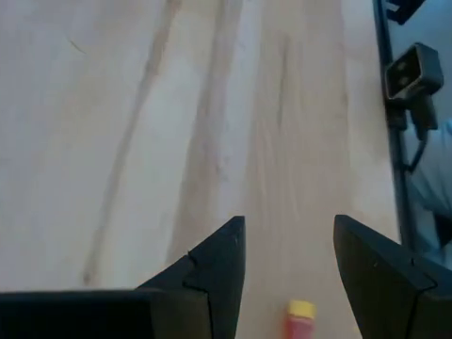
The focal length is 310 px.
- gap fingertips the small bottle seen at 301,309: 123 mm
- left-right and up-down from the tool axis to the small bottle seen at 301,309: right 18 mm, then down 102 mm
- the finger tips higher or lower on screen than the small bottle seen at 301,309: higher
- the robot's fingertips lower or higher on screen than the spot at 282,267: higher
